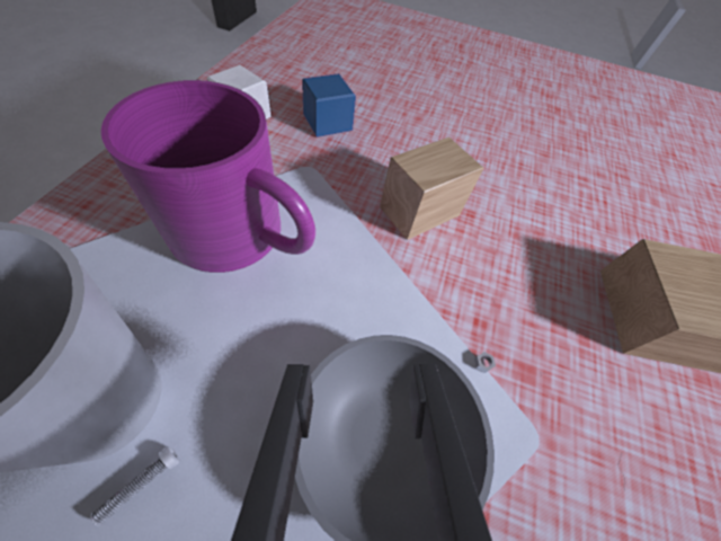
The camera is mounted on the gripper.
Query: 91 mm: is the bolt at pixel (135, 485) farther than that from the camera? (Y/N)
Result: Y
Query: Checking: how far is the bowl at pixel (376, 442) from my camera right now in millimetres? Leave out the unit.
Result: 162
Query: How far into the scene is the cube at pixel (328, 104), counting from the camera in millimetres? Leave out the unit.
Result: 271
